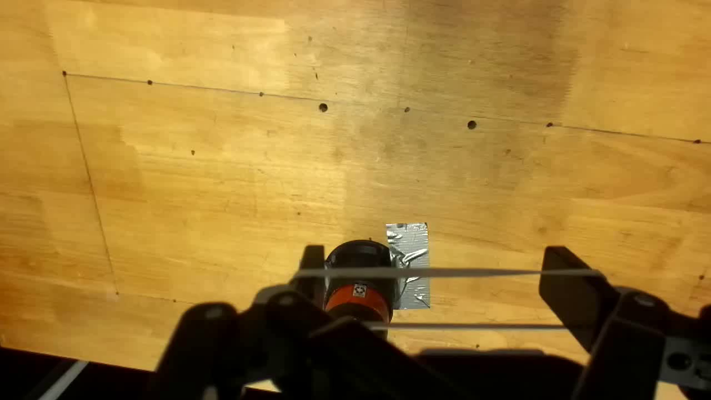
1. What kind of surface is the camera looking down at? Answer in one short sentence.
It is looking down at a light brown wooden tabletop with some small holes and thin lines on it.
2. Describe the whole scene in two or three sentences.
The camera looks down at a worn wooden surface marked with thin dark lines and several small holes. Near the bottom, a black object with an orange-red band sits beside a shiny silver patch that looks like tape. Black gripper parts reach in from the lower corners, with thin pale bands stretched between them.
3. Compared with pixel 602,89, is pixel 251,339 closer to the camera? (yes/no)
Yes
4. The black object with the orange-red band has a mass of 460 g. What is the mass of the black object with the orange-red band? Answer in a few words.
460 g
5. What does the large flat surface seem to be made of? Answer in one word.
Wood
